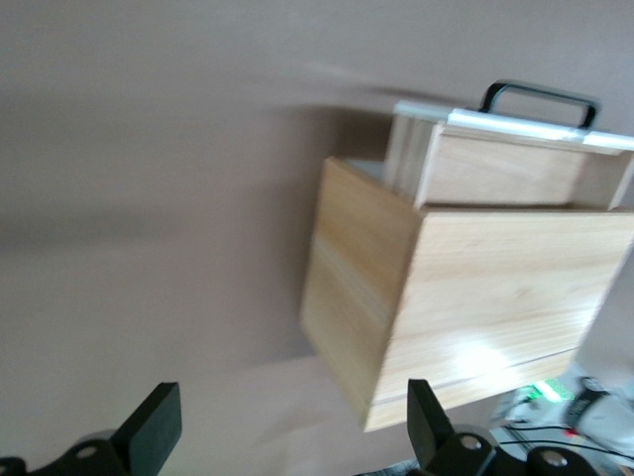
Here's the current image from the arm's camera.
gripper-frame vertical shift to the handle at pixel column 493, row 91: up: 7 inches
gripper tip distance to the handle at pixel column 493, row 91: 13 inches
